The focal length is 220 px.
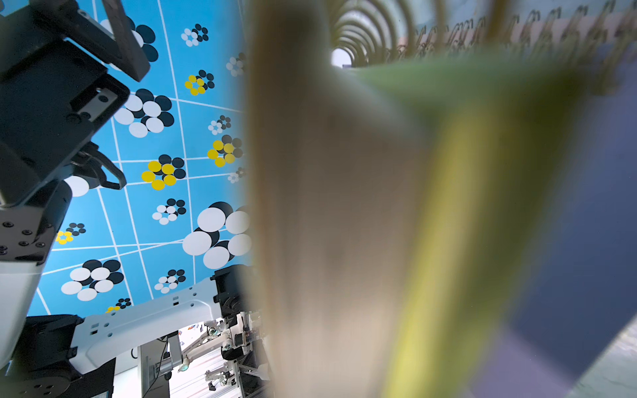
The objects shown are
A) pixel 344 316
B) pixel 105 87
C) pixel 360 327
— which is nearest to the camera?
pixel 360 327

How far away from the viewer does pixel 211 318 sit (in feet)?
1.379

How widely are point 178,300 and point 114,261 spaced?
14.23 inches

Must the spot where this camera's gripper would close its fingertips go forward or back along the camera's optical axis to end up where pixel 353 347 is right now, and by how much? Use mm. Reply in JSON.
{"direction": "back", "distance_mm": 24}

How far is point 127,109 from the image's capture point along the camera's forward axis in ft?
1.753

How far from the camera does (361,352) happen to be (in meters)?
0.113

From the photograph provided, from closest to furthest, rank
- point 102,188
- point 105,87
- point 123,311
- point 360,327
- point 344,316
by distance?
point 360,327
point 344,316
point 105,87
point 123,311
point 102,188

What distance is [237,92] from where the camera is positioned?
2.067 ft

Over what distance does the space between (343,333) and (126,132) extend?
0.687m

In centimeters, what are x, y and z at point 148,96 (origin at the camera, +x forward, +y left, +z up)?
(54.5, 45.0, 22.7)

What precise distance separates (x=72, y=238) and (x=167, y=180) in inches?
9.46

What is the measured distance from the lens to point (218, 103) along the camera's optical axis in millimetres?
615

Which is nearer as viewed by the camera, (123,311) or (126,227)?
(123,311)

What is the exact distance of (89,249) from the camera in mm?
568

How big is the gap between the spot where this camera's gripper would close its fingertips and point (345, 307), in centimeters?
5.5

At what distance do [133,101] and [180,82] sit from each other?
0.112 metres

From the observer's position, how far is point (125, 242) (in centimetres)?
59.7

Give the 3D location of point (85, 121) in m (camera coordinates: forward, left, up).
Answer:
(0.174, 0.192, 0.053)

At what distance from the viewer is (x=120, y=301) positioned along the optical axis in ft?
2.084

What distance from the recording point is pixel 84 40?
0.570 feet

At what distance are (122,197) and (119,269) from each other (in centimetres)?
19.6

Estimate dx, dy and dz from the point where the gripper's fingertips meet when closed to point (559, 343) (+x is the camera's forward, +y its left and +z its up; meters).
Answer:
(0.025, -0.123, -0.025)

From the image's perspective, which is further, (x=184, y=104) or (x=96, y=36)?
(x=184, y=104)

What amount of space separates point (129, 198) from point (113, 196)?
0.099 feet

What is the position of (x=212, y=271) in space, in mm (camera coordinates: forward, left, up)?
(735, 391, -236)

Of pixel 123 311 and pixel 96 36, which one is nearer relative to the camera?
pixel 96 36

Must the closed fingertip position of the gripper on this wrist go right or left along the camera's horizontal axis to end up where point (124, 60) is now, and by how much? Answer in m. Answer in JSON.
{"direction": "left", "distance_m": 0.170}
